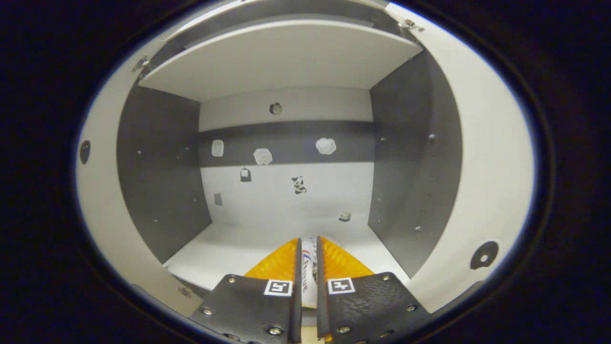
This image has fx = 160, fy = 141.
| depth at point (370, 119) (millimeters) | 342 |
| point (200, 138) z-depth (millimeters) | 345 |
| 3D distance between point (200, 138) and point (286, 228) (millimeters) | 379 |
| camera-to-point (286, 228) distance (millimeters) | 398 |
